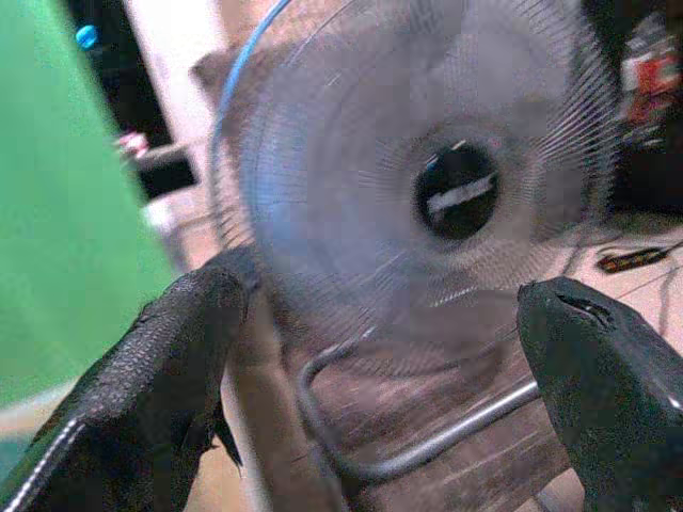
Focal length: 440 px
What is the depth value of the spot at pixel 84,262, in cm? 24.7 centimetres.
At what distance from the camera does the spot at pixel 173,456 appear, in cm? 6.8 centimetres.
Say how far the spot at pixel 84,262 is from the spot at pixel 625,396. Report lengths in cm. 26.5 centimetres.
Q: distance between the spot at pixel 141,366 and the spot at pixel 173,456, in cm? 1.6 centimetres.
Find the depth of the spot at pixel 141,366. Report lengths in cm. 6.3 centimetres.
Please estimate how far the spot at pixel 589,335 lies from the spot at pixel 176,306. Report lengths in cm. 7.2 centimetres.
